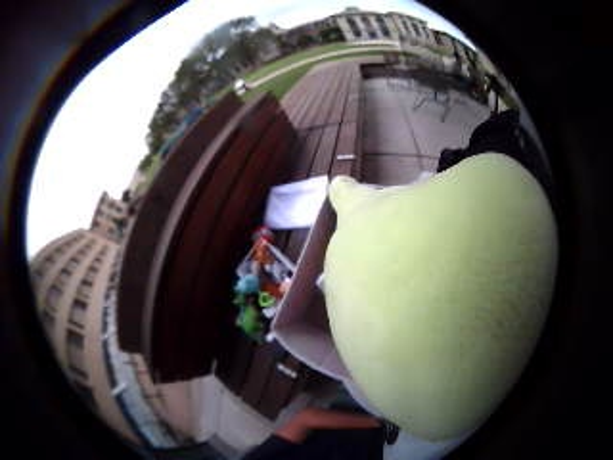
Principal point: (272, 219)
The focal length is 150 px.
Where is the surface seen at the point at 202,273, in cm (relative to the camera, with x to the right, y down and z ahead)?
(-45.4, 34.4, 87.5)

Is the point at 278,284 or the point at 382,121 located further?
the point at 382,121

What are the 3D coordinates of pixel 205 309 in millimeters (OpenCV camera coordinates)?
(-462, 626, 881)

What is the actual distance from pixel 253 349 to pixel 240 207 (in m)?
0.955

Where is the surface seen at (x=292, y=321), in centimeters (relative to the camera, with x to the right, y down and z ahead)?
(4.9, 25.2, 32.3)

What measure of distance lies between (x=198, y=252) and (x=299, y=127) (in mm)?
1513

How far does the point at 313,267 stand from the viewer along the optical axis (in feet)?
1.113

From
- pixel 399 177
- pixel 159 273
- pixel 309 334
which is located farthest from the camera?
pixel 399 177

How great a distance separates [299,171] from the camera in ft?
3.625

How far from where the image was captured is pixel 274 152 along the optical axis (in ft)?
3.958

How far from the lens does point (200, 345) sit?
0.816 meters

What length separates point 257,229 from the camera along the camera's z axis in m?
1.110

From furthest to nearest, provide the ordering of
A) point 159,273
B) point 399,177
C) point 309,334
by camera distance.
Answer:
point 399,177 → point 159,273 → point 309,334

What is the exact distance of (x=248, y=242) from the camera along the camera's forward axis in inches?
43.85

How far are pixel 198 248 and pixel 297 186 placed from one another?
0.778 metres

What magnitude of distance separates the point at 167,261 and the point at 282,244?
0.720m

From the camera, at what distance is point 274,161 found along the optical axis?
1.217m

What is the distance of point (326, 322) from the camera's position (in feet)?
1.061

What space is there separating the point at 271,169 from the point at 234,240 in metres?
0.644

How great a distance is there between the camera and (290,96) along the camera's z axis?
2.013 meters

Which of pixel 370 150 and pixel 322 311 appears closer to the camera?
pixel 322 311

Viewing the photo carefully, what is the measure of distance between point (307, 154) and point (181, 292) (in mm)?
1365
